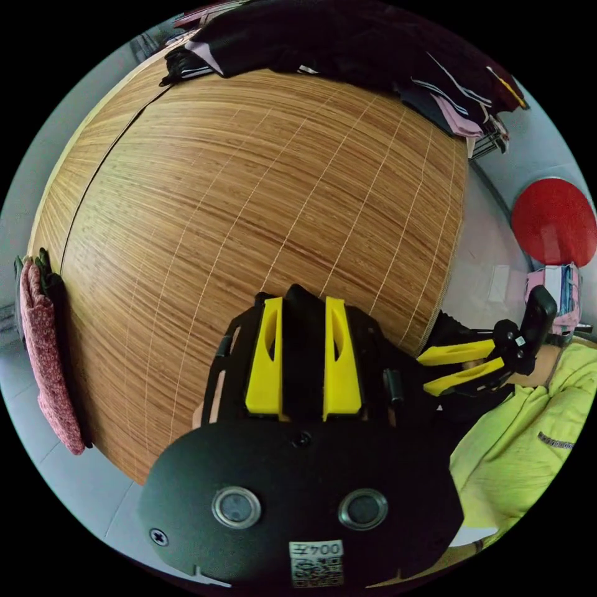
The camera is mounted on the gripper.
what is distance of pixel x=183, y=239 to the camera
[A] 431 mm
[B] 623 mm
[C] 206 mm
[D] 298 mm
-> [C]
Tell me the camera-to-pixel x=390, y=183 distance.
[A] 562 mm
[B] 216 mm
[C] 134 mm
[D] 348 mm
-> [B]
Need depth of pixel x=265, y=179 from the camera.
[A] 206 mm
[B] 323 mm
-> [A]
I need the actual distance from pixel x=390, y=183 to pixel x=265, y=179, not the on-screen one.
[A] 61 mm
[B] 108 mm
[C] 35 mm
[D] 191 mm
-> [D]
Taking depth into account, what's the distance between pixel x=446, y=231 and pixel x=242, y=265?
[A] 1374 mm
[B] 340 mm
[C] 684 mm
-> [B]
